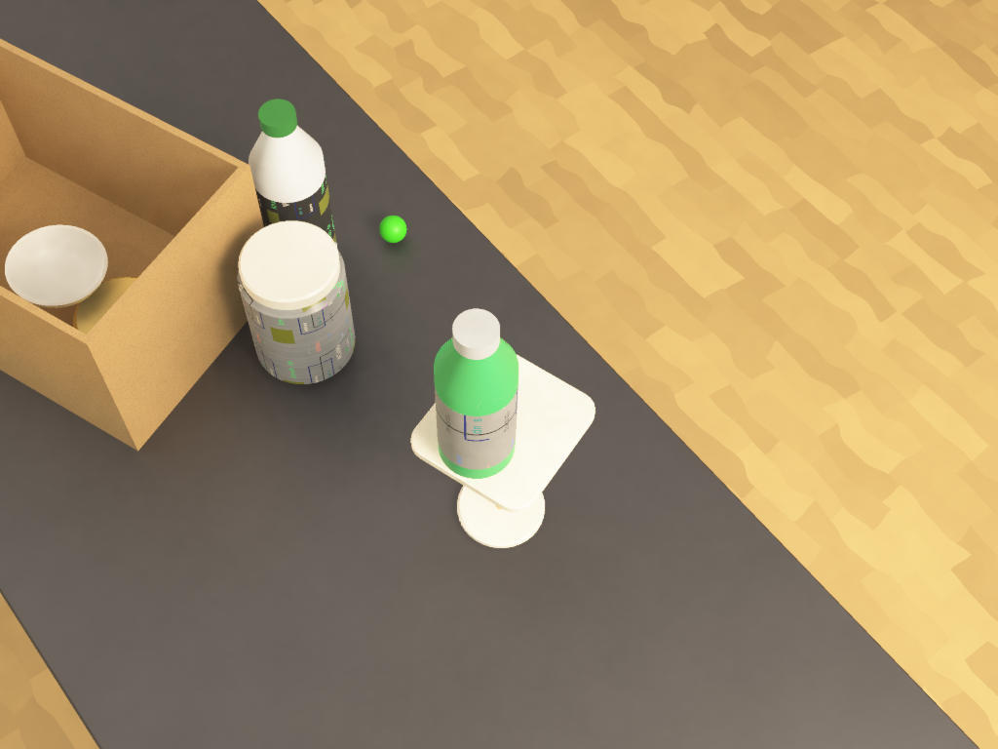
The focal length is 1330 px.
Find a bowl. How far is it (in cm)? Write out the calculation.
Pixel: (56, 265)
Endpoints: (56, 225), (56, 307)
Size in pixels = 307 − 225 = 82 px
Real size ≈ 7.5 cm
Depth = focal length × real size / size in pixels = 1330 × 7.5 / 82 = 121.6 cm
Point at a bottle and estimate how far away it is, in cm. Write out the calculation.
Pixel: (476, 397)
Endpoints: (435, 394), (518, 394)
Size in pixels = 518 − 435 = 83 px
Real size ≈ 5.4 cm
Depth = focal length × real size / size in pixels = 1330 × 5.4 / 83 = 86.5 cm
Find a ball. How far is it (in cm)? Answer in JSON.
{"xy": [393, 228], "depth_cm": 122.0}
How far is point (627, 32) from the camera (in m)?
2.346
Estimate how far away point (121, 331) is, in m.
1.013
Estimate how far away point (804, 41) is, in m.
2.340
